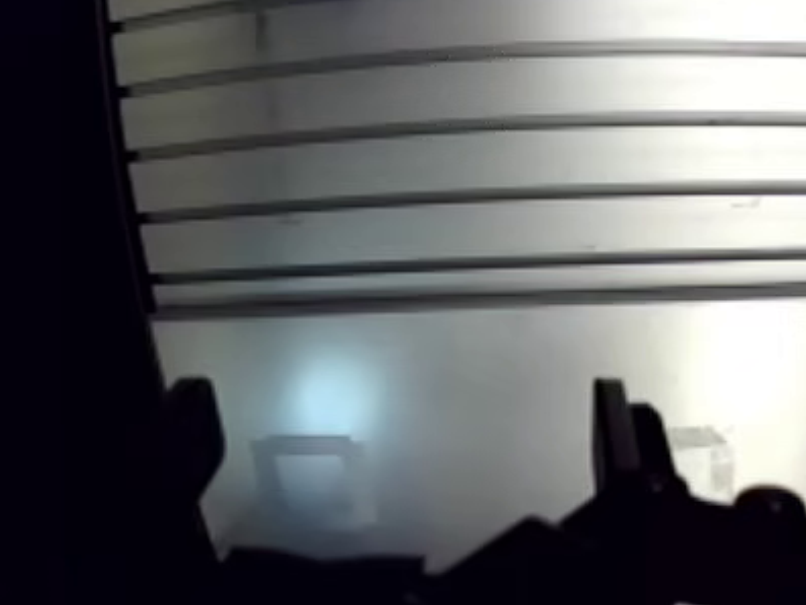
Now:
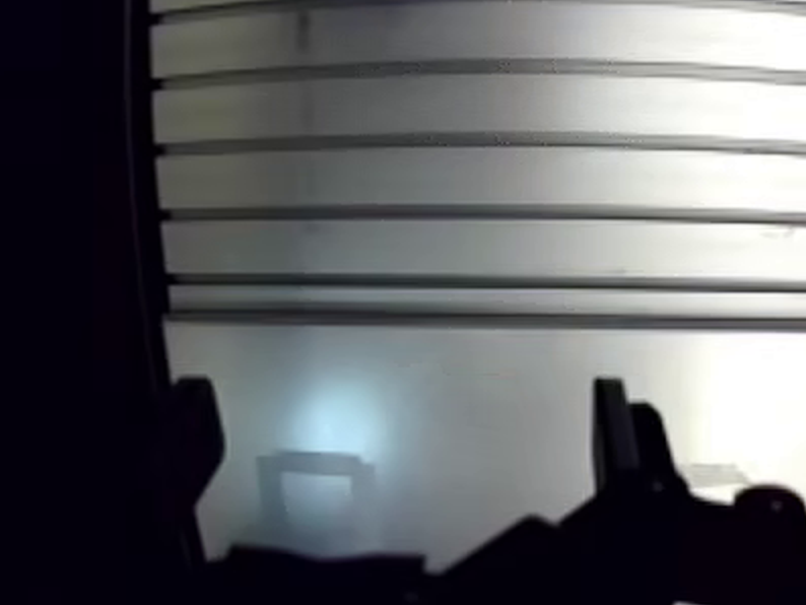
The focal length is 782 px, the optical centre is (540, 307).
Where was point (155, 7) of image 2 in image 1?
[114, 15]
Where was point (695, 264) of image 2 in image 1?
[666, 237]
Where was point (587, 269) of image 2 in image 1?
[560, 247]
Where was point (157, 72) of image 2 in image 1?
[122, 79]
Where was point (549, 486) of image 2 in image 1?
[535, 455]
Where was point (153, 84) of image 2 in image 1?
[120, 91]
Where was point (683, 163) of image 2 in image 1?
[649, 139]
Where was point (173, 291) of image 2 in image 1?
[158, 290]
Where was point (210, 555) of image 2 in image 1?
[215, 545]
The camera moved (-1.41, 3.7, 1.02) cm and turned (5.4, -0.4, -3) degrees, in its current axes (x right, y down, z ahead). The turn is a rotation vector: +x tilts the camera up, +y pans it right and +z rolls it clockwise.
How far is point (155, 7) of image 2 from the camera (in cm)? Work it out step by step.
Same point in image 1: (114, 15)
Lens distortion: too large to triangulate
Depth ≈ 49.5 cm
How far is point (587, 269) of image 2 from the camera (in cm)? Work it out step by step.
Same point in image 1: (560, 247)
Lens distortion: small
With the camera's turn undone = (560, 247) rotated by (-5.4, 0.4, 3) degrees = (567, 322)
Shift in y = 322 - 269 = 53 px
Pixels from centre = 322 - 307 = 15 px
Depth = (focal length · move down - pixels from centre · move ahead) / shift = (782 · 3.7 - 15 · 1.02) / 53 = (2893.4 - 15.3) / 53 = 2878.1 / 53 = 54.3 cm
